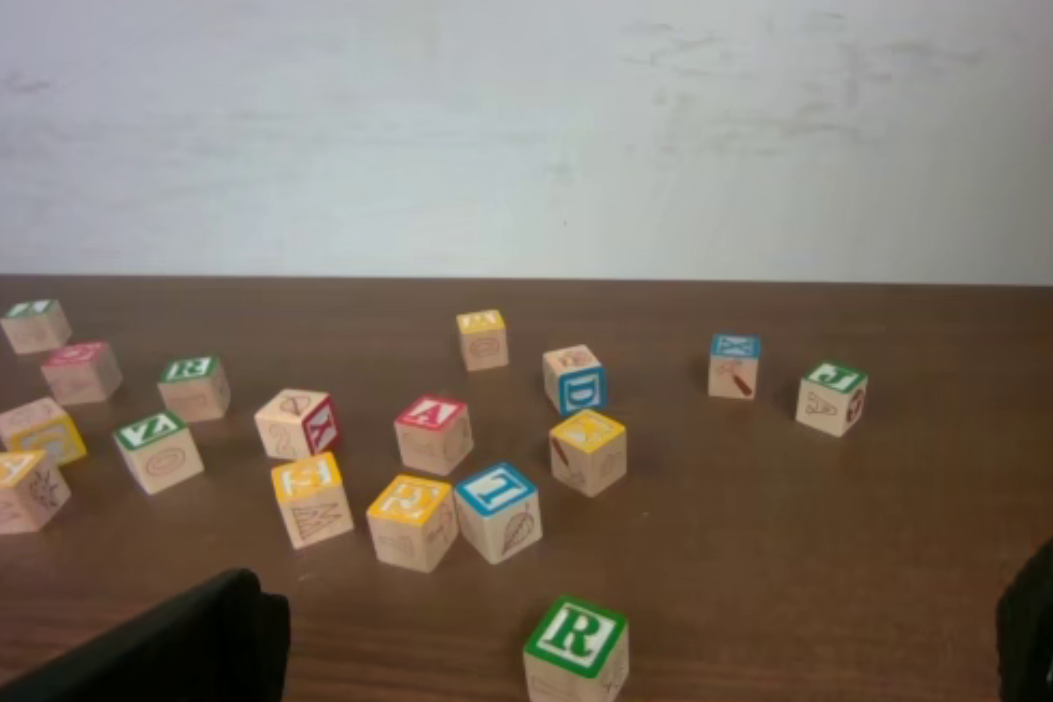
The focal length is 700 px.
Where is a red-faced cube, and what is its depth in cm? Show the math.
Location: (431, 425)
Edge pixels: (399, 441), (470, 430)
Apparent span = sqrt((470 - 399)^2 + (441 - 430)^2) = 72 px
Real span: about 3.9 cm
Distance = focal length * real span / apparent span = 700 * 3.9 / 72 = 37.9 cm
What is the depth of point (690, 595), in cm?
31.5
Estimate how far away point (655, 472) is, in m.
0.392
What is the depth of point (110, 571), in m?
0.334
